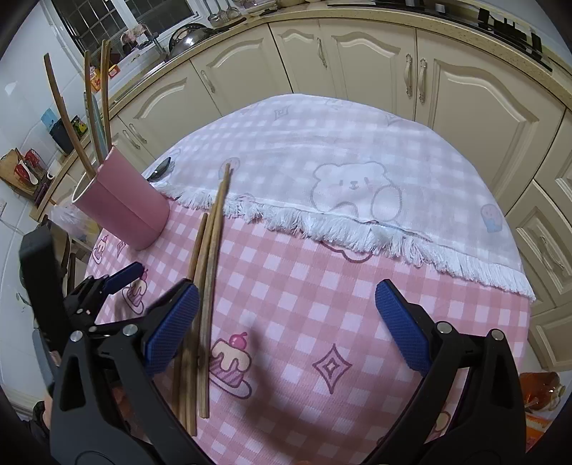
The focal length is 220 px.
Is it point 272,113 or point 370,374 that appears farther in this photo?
point 272,113

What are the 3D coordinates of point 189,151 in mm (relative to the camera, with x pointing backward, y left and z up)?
(-306, 152, 107)

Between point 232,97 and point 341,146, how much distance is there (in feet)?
3.404

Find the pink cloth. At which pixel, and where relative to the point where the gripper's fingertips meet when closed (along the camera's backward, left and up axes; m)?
[321,303], offset (-0.016, -0.022, -0.022)

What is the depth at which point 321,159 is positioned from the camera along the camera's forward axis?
8.27 inches

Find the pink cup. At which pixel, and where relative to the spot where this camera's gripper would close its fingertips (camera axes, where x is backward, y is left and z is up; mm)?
[121, 210], offset (-54, 176, 46)

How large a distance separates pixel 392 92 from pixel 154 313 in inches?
30.36

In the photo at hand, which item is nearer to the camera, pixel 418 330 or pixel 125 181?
pixel 418 330

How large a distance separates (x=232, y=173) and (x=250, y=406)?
0.228m

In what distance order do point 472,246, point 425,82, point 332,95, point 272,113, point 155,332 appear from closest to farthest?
point 155,332
point 472,246
point 272,113
point 425,82
point 332,95

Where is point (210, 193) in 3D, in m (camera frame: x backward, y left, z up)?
(-0.233, 0.086, 0.029)

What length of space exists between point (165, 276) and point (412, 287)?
22.3 centimetres

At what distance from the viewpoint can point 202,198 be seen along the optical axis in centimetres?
23.0

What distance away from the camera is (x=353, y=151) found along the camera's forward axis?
20.4 centimetres

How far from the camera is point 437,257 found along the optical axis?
0.423 ft

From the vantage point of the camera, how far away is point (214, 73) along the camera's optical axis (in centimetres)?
86.3

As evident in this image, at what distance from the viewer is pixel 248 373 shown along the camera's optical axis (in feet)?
0.430

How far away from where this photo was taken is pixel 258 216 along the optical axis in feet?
0.644

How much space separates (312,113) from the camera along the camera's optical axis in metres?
0.254
